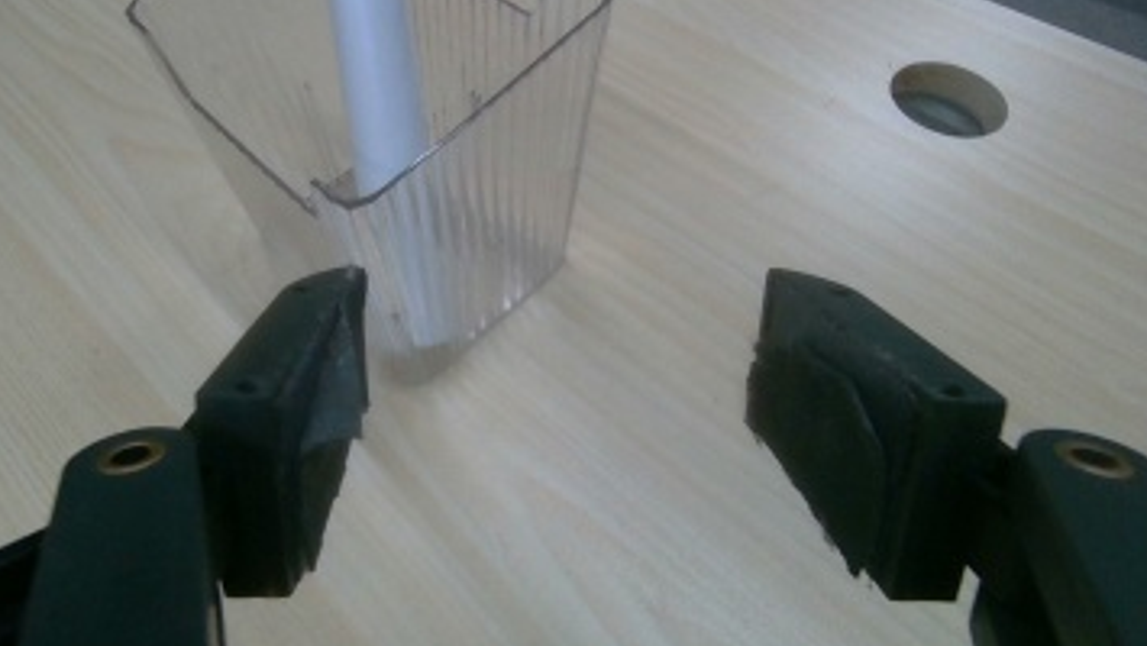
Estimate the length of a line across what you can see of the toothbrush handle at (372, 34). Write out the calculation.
Physical span ~ 2.2 cm
Edge pixels: (338, 39), (408, 30)
Apparent span = sqrt((408 - 338)**2 + (39 - 30)**2) = 71 px
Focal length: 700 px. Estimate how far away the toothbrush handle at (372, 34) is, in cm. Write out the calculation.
Depth = focal length * physical span / apparent span = 700 * 2.2 / 71 = 21.7 cm
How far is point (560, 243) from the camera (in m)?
0.25
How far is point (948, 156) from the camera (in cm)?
29.5
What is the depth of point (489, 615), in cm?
20.4
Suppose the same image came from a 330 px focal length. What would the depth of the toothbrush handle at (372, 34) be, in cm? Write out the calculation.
Depth = focal length * physical span / apparent span = 330 * 2.2 / 71 = 10.2 cm
